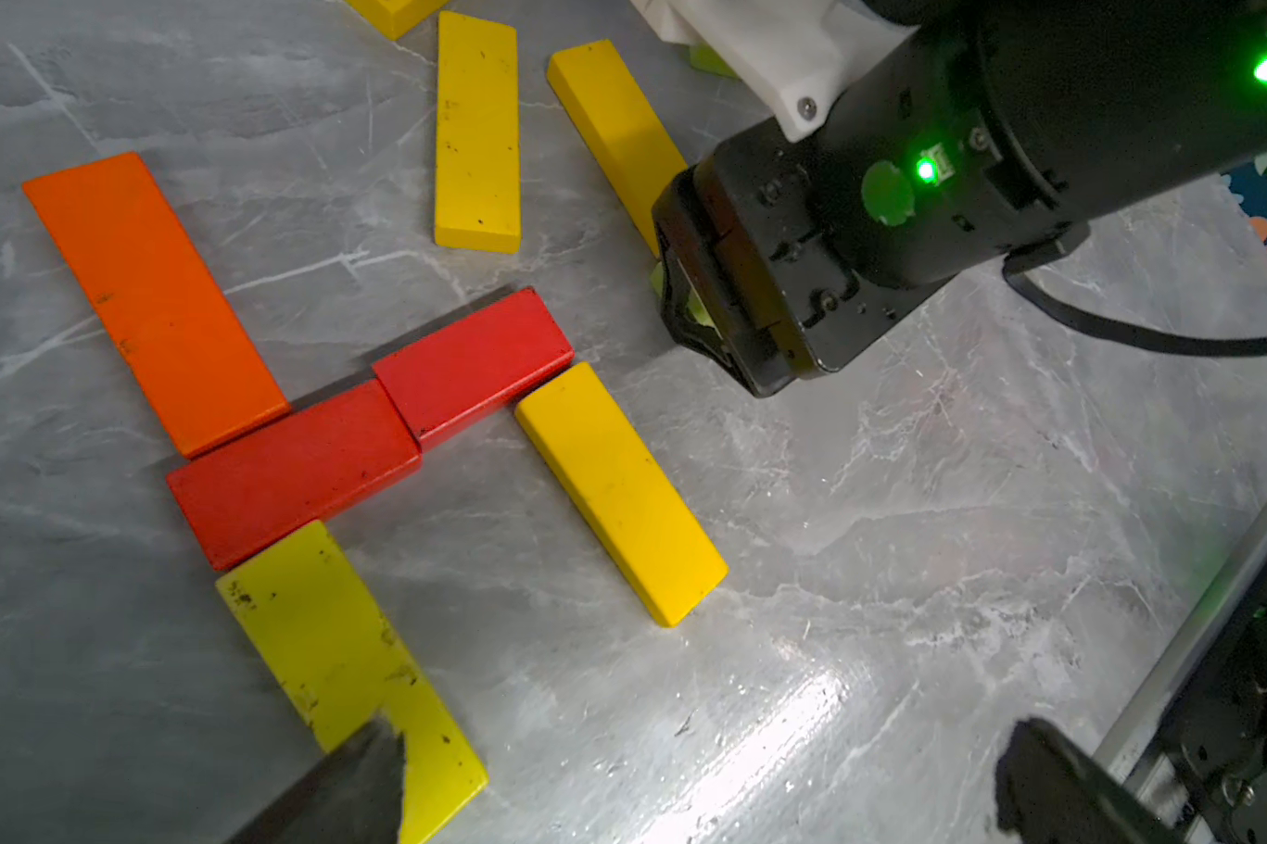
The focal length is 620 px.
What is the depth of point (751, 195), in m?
0.170
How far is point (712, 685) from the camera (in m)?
0.228
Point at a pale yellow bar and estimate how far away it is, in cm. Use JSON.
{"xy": [350, 674], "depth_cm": 17.7}
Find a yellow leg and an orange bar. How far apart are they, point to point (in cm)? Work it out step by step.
Yellow leg: pixel (619, 494), depth ≈ 21.9 cm
Orange bar: pixel (146, 299), depth ≈ 18.2 cm
Gap across the image ≈ 14.5 cm
Depth gap = 21.9 - 18.2 = 3.7 cm
Straight-line distance = sqrt(gap across the image^2 + depth gap^2) = sqrt(14.5^2 + 3.7^2) = 15.0 cm
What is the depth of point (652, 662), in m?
0.222
